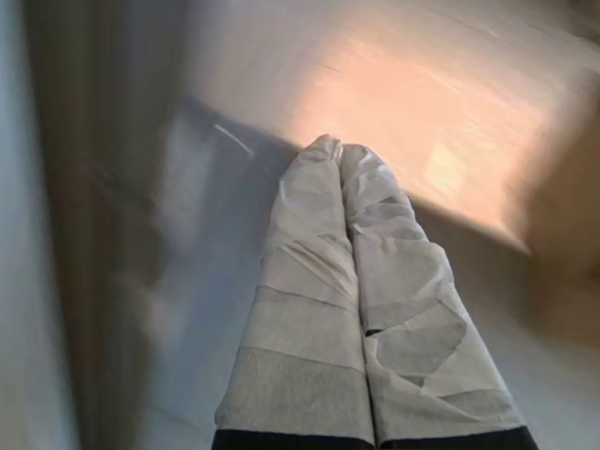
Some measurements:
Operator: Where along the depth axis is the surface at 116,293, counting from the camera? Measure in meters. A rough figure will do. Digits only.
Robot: 0.5
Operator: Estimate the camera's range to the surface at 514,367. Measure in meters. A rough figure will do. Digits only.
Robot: 1.4
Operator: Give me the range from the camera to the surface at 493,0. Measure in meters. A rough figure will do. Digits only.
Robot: 2.4
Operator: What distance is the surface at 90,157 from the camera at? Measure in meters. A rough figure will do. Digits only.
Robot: 0.4
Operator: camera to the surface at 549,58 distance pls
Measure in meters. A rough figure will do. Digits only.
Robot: 2.2
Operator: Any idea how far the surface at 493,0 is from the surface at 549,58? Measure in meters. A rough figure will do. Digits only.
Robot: 0.4
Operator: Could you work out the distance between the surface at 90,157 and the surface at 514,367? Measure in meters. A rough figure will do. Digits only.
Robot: 1.2
